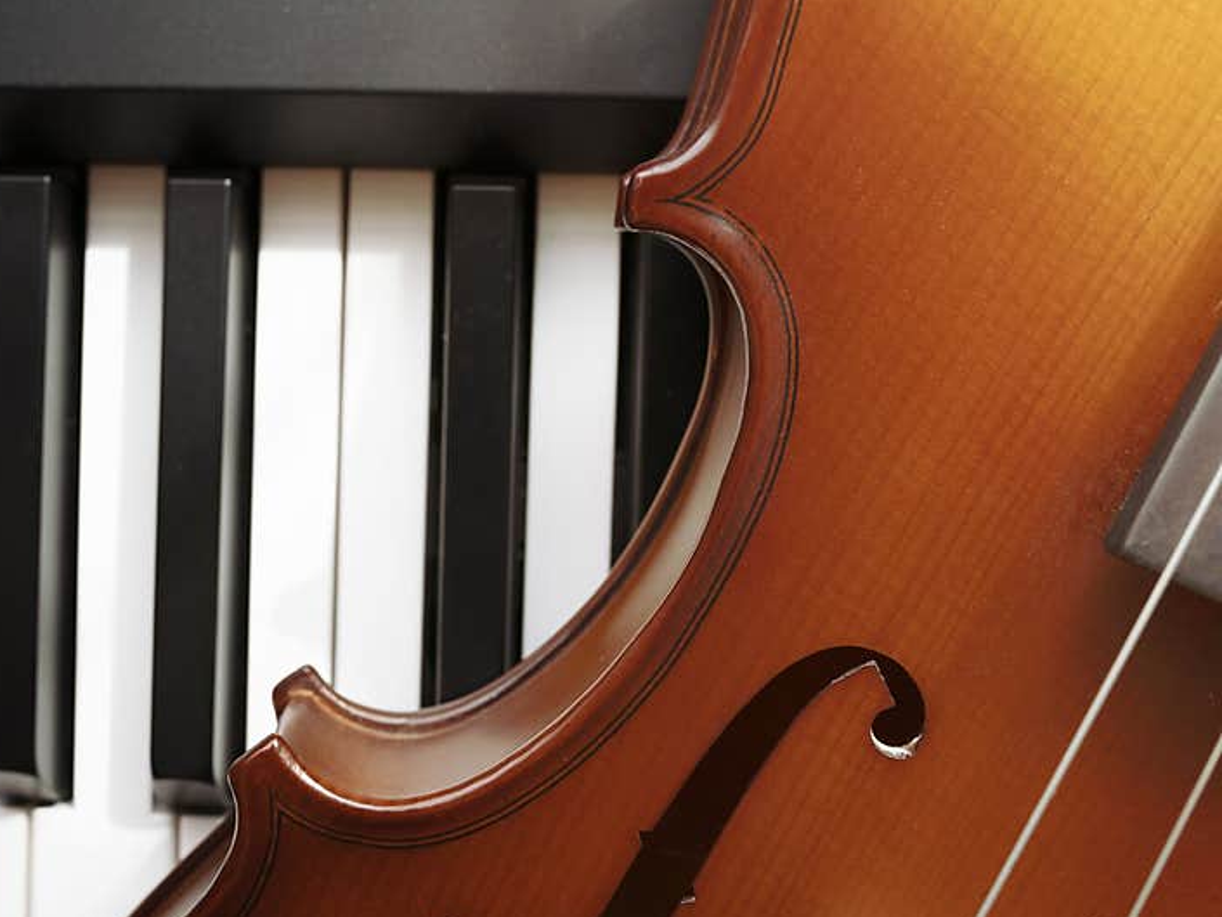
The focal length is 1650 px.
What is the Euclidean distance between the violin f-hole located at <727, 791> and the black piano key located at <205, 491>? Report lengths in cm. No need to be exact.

9 centimetres.

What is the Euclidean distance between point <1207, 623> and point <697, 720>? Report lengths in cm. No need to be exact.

6 centimetres.

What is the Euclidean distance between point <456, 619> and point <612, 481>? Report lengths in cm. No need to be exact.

3 centimetres.

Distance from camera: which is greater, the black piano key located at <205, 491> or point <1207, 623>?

The black piano key located at <205, 491>.

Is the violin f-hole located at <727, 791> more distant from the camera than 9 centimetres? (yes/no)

Yes.

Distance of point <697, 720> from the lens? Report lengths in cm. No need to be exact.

21 centimetres.

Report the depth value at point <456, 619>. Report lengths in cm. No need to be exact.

25 centimetres.

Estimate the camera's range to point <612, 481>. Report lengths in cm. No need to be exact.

25 centimetres.

